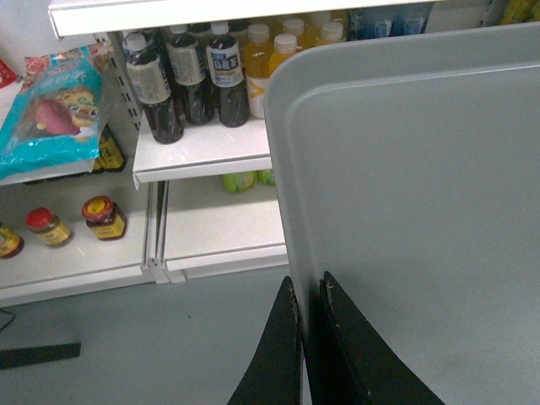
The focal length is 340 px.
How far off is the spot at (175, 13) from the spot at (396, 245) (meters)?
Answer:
0.489
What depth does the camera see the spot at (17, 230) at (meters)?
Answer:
0.933
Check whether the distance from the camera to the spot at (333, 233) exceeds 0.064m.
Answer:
Yep.
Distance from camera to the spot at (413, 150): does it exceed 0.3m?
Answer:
Nope.
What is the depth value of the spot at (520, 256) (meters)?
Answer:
0.113
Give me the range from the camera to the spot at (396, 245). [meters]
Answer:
0.111
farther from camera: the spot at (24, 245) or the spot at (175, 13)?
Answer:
spot at (24, 245)
